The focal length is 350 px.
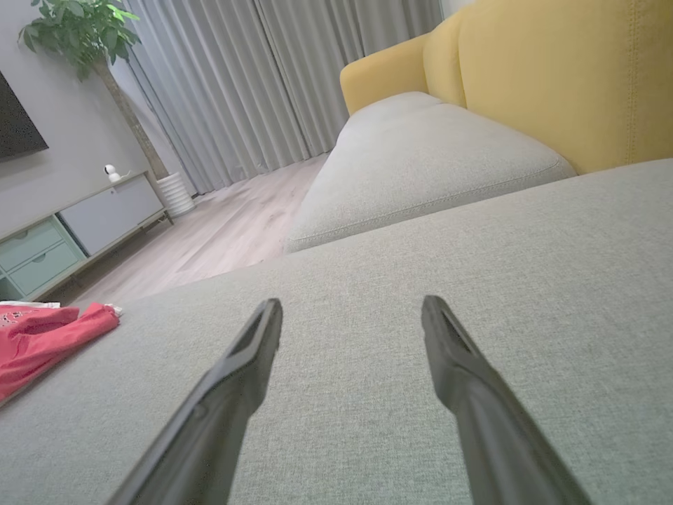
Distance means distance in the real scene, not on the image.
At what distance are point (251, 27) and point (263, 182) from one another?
1.45 metres

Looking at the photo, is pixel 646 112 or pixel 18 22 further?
pixel 18 22

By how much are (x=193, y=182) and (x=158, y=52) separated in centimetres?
131.4

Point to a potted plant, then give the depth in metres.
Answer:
(80, 35), 2.733 metres

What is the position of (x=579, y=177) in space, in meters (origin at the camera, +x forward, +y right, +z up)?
(0.425, 0.303, 0.093)

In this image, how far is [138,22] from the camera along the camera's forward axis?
3.51m

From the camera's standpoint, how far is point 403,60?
2.56 m

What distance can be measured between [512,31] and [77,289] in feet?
8.90

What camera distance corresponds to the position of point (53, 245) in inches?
81.41

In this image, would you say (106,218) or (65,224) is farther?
(106,218)

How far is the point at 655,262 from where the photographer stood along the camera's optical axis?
231 mm

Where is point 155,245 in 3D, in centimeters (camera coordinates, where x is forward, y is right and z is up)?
(266.6, -137.0, 4.7)

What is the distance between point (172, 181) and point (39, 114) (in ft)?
3.41

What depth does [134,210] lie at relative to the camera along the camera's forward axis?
2.74m

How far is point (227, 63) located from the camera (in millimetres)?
3593

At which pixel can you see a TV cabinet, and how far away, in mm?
(24,253), 1915 mm

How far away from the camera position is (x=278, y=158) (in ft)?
12.94

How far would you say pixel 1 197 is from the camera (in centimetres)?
218.2

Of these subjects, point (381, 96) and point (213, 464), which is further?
point (381, 96)
